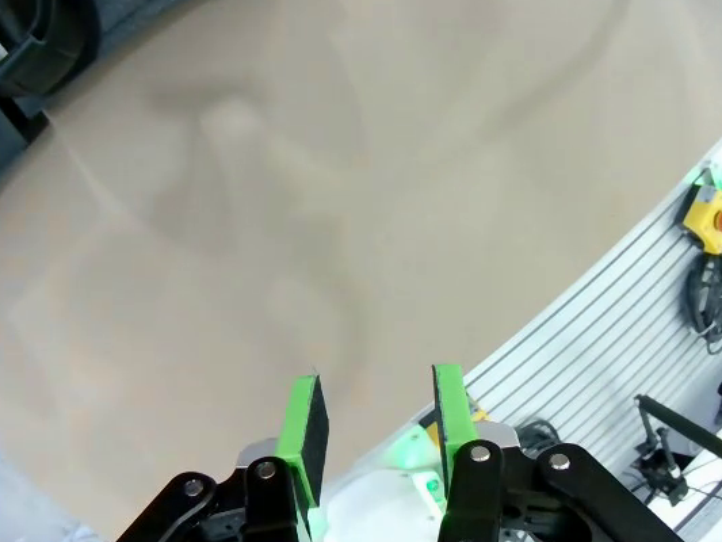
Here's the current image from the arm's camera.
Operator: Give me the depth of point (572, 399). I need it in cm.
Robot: 67.2 centimetres.
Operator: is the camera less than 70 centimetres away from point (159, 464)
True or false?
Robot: True.
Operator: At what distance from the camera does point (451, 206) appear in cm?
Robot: 39.0 centimetres.
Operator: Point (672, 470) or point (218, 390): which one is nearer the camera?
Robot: Point (218, 390).
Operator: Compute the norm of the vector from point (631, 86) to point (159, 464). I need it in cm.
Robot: 56.3 centimetres.
